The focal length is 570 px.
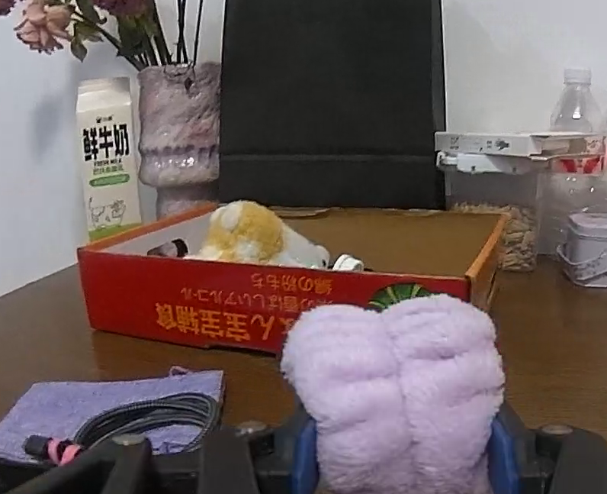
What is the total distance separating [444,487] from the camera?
11.4 cm

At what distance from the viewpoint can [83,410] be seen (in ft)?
1.079

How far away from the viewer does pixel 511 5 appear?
603 millimetres

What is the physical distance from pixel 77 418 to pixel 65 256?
2.266 feet

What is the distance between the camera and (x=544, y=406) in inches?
11.90

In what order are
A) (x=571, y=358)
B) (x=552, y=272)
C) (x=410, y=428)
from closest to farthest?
(x=410, y=428)
(x=571, y=358)
(x=552, y=272)

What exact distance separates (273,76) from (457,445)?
0.560m

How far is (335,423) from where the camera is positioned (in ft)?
0.376

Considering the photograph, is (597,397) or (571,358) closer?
(597,397)

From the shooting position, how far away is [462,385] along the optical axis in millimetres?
118

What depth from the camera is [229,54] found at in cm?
63.2

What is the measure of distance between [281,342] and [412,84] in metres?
0.309

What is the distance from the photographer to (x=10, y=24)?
2.926ft

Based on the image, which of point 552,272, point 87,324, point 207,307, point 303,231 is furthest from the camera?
point 303,231

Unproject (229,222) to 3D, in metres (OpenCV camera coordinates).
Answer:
(-0.058, -0.019, 0.440)

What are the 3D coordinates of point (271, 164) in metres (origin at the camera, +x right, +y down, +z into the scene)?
(-0.038, -0.092, 0.636)

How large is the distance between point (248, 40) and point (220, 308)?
0.354 metres

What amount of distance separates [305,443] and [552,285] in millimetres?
475

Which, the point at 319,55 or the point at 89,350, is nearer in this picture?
the point at 89,350

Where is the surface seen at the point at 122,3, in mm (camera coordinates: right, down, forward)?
(-213, -271, 576)

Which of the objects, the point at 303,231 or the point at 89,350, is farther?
the point at 303,231

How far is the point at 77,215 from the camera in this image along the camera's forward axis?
2.989ft

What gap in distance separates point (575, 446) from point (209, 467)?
0.061m
